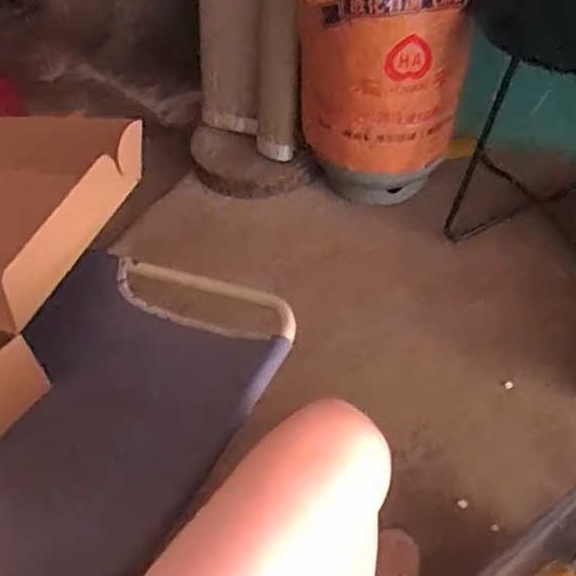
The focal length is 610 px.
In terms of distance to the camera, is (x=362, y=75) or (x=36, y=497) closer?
(x=36, y=497)

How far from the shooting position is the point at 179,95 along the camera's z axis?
2.060 metres

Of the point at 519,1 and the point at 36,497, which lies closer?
the point at 36,497

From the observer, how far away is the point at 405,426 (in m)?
1.001

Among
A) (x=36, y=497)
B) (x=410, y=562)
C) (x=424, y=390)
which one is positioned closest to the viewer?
(x=36, y=497)

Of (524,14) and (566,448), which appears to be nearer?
(566,448)

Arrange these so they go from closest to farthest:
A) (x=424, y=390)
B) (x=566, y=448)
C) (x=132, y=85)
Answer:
(x=566, y=448) → (x=424, y=390) → (x=132, y=85)

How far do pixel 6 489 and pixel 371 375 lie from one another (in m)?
0.594

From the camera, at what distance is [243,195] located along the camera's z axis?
53.82 inches

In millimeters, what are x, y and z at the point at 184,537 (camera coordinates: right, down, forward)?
(-72, 176, 454)

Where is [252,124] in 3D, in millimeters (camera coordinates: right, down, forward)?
(-86, -404, 1493)

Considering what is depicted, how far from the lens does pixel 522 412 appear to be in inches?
39.19

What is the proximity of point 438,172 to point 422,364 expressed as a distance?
511 mm

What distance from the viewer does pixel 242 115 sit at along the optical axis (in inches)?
58.69

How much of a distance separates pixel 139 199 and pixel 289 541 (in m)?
1.136

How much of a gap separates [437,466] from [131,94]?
1.867m

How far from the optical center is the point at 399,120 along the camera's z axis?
1152mm

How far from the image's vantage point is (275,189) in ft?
4.497

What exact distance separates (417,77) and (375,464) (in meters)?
0.834

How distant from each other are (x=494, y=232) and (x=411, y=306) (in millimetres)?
249

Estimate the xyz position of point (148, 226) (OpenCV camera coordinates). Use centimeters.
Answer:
(-29.5, -13.2, 132.0)

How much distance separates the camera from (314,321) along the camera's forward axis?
116.7cm
